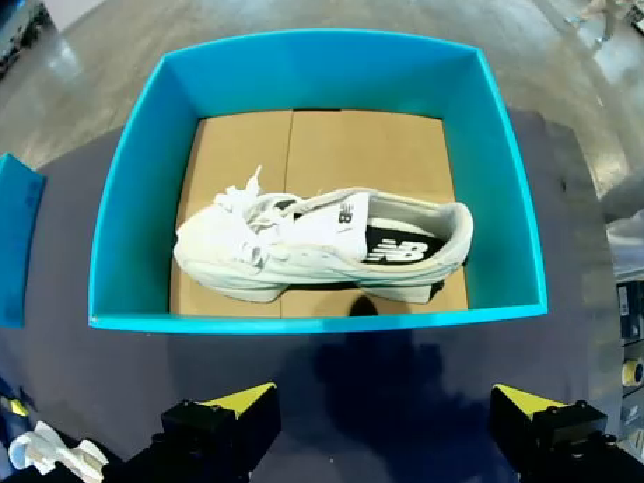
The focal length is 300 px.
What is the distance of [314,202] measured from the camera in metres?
0.236

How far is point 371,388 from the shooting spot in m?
0.285

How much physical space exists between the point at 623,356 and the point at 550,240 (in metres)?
0.902

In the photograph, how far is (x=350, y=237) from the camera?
206 millimetres

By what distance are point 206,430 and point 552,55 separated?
3017 millimetres

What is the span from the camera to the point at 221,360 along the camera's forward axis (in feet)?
0.988

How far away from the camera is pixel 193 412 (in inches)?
2.70

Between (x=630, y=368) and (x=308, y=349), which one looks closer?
(x=308, y=349)

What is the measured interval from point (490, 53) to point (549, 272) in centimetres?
203.6

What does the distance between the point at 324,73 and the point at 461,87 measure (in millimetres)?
165

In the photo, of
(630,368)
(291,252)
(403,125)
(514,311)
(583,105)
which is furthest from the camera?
(583,105)

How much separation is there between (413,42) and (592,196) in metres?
0.405

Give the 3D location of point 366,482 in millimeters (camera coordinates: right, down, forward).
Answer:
(35, 273, 252)

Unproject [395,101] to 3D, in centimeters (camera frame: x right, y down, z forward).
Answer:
(8.7, -19.0, 35.4)

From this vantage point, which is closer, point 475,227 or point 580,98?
point 475,227

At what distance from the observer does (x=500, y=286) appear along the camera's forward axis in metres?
0.234

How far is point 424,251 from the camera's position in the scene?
0.256 meters

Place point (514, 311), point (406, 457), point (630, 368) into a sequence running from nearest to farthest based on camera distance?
point (514, 311) < point (406, 457) < point (630, 368)

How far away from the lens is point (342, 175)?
1.142ft

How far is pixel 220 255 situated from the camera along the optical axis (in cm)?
23.7

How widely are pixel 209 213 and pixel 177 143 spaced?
0.169 m

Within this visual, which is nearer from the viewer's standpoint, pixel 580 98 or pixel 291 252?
pixel 291 252

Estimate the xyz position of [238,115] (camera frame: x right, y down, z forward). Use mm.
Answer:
(-125, -179, 383)
